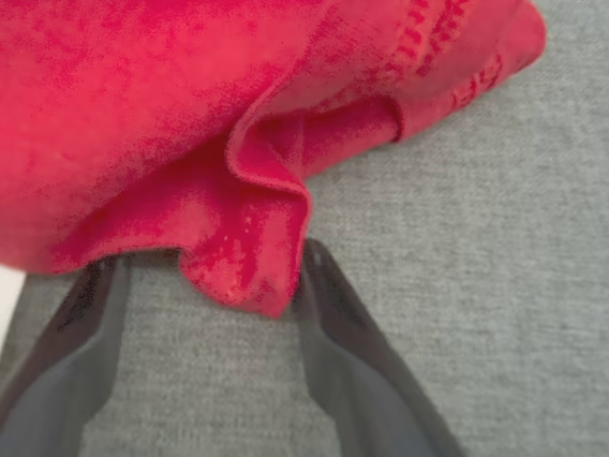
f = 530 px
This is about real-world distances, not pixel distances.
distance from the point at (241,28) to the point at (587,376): 8 centimetres.
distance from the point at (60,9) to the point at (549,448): 10 centimetres.
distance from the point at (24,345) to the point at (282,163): 6 centimetres.
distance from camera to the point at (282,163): 9 centimetres.
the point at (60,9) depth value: 7 centimetres.
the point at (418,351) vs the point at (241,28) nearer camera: The point at (241,28).
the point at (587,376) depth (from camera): 10 centimetres.
